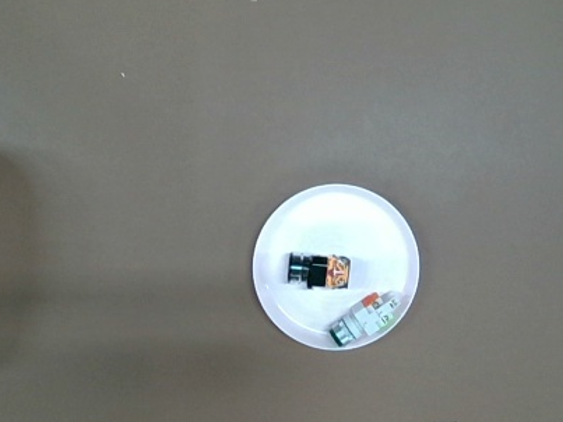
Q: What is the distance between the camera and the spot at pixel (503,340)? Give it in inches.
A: It's roughly 23.7 in from the lens.
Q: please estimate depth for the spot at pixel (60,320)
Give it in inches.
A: Roughly 24.6 in from the viewpoint.
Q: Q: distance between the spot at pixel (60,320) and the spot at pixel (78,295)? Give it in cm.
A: roughly 3.6 cm
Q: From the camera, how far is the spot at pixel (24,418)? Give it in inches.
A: The depth is 24.7 in.
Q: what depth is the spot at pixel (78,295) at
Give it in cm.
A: Depth: 62.3 cm.
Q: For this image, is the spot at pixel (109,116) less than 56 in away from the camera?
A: Yes.
